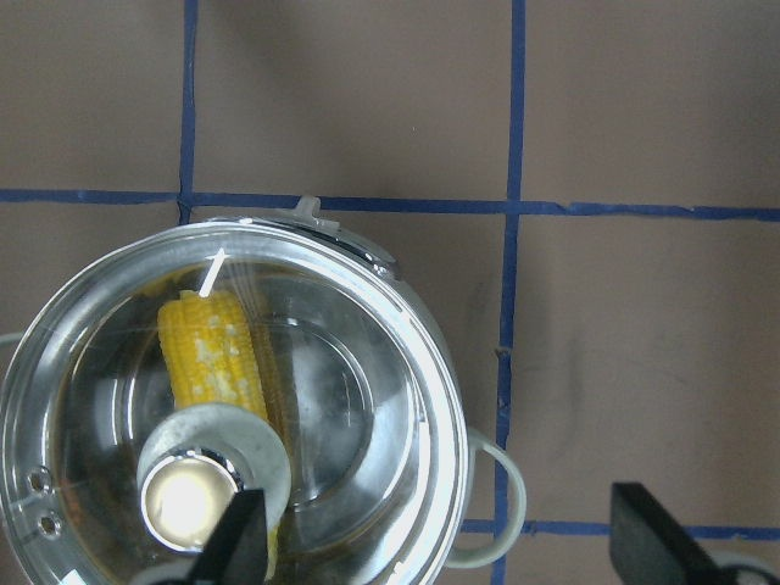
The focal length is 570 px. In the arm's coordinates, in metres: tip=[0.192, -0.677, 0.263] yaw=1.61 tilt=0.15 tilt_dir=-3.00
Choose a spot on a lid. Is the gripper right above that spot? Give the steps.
Lid: at (363, 413)
Spot straight below the gripper: (420, 411)
Gap right in the image ≈ -0.037 m
Gap up in the image ≈ -0.016 m
Image right, in the arm's axes = (cos(yaw), sin(yaw)) = (cos(1.61), sin(1.61)) = (-0.039, 0.999)
Image up, in the arm's axes = (-sin(yaw), cos(yaw)) = (-0.999, -0.039)
Move = gap right · image right + gap up · image up = -0.037 · (-0.039, 0.999) + (-0.016) · (-0.999, -0.039) = (0.017, -0.036) m
Target = tip + move = (0.192, -0.677) + (0.017, -0.036) = (0.209, -0.713) m
Length of the move = √(0.017² + (-0.036)²) = 0.040 m
Lined up (within 0.02 m)? 0.040 ≥ 0.02, so no
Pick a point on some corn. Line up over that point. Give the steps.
Corn: at (204, 329)
Spot straight below the gripper: (420, 411)
Gap right in the image ≈ -0.123 m
Gap up in the image ≈ 0.045 m
Image right, in the arm's axes = (cos(yaw), sin(yaw)) = (cos(1.61), sin(1.61)) = (-0.039, 0.999)
Image up, in the arm's axes = (-sin(yaw), cos(yaw)) = (-0.999, -0.039)
Move = gap right · image right + gap up · image up = -0.123 · (-0.039, 0.999) + 0.045 · (-0.999, -0.039) = (-0.040, -0.125) m
Target = tip + move = (0.192, -0.677) + (-0.040, -0.125) = (0.152, -0.802) m
Length of the move = √((-0.040)² + (-0.125)²) = 0.131 m
Already lined up (within 0.02 m)? 0.131 ≥ 0.02, so no
